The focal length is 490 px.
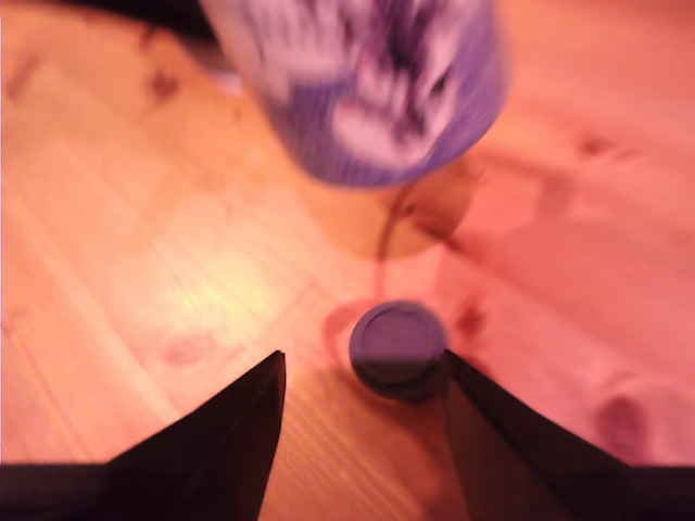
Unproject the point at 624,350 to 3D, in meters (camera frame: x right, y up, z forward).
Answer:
(0.107, -0.035, 0.196)

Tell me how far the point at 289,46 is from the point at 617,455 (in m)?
0.17

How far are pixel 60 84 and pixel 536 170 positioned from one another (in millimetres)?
385

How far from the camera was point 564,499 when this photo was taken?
70 millimetres

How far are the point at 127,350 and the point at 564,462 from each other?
0.755 ft

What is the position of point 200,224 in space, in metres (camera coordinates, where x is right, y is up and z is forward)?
(-0.090, 0.021, 0.288)

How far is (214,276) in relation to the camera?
0.871ft

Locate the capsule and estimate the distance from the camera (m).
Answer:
(397, 344), 0.180 m

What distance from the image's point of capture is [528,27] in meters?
0.31

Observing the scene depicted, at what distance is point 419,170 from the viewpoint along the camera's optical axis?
145 millimetres

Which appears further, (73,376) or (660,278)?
(73,376)

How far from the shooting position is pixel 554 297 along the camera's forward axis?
0.704 ft

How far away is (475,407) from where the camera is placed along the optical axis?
102 millimetres

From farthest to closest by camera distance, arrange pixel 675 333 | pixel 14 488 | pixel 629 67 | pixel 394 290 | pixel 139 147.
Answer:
pixel 139 147, pixel 629 67, pixel 394 290, pixel 675 333, pixel 14 488

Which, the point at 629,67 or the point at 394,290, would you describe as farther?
the point at 629,67

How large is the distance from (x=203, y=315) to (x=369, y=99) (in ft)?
0.54

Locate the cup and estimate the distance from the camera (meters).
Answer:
[358, 87], 0.124 meters

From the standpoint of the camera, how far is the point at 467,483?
0.11 m

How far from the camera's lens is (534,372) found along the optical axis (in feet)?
0.66
